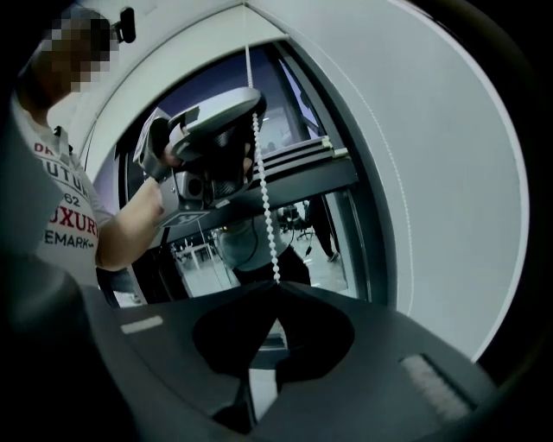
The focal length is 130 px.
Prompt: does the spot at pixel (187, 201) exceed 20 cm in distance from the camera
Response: No.

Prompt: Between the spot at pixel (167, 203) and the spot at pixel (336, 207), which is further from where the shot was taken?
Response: The spot at pixel (336, 207).

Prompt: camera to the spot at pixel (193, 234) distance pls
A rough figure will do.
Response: 35 cm.

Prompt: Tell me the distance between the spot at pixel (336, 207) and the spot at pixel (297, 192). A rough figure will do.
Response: 27 cm.

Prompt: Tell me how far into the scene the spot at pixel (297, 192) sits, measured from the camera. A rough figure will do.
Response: 30 cm.

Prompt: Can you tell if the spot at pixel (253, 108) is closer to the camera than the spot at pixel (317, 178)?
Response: Yes.

